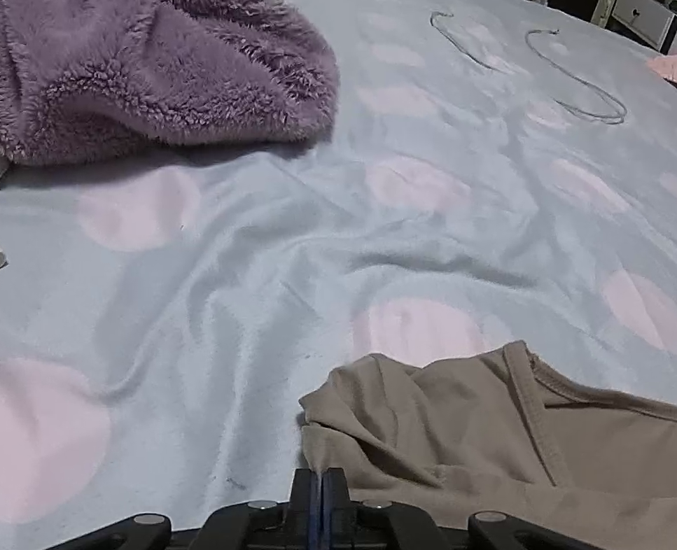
Q: Estimate the camera's range to the taupe shirt at column 599, row 470. Answer in cm. Leave out the unit.
A: 20.8
Q: Can the camera see the bed sheet right now? Reply YES or NO.
A: YES
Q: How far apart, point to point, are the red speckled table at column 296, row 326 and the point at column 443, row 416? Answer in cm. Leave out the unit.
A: no red speckled table visible
Q: Where in the image can you see the purple fleece garment?
A: column 110, row 30
